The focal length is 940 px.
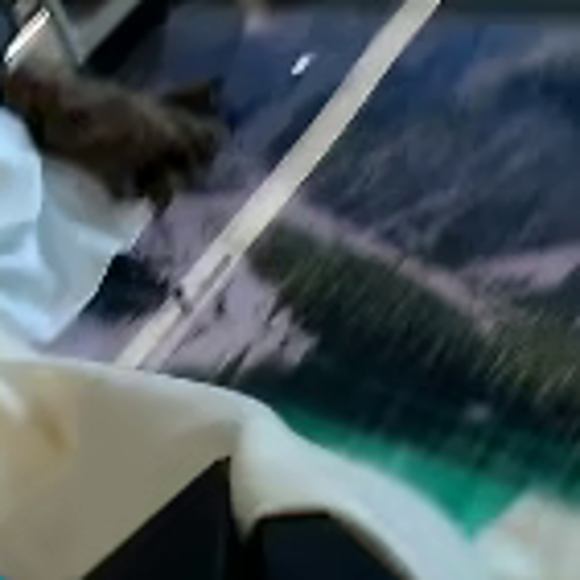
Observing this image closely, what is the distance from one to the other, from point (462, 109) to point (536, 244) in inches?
8.02

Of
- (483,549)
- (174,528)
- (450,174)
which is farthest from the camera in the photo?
(450,174)

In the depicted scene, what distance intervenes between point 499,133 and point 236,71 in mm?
338

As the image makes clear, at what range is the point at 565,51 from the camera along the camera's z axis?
3.139ft

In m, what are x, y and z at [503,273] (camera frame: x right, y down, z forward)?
(0.173, -0.012, 0.786)

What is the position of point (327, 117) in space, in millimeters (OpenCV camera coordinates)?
(37, -176, 993)

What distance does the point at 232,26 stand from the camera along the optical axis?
117.0 centimetres

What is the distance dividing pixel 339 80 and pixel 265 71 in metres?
0.097

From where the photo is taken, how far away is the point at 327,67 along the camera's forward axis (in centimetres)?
105.1

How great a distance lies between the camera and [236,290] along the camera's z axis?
85.9 centimetres

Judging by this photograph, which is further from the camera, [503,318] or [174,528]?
[503,318]

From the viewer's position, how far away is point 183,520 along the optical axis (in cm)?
13.3

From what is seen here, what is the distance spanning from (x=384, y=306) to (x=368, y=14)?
441 mm

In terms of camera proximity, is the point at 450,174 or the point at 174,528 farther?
the point at 450,174

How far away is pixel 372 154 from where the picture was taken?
0.935 m

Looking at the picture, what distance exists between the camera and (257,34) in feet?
3.740

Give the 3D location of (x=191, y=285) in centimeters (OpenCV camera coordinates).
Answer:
(-9.2, -0.4, 88.1)

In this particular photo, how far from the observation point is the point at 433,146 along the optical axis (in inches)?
36.17

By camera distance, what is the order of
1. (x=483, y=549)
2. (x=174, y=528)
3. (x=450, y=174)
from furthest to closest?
(x=450, y=174) → (x=483, y=549) → (x=174, y=528)

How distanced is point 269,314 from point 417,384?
157mm

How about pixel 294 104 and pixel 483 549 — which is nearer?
pixel 483 549

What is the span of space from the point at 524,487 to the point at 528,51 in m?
0.494

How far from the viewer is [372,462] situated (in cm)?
69.6
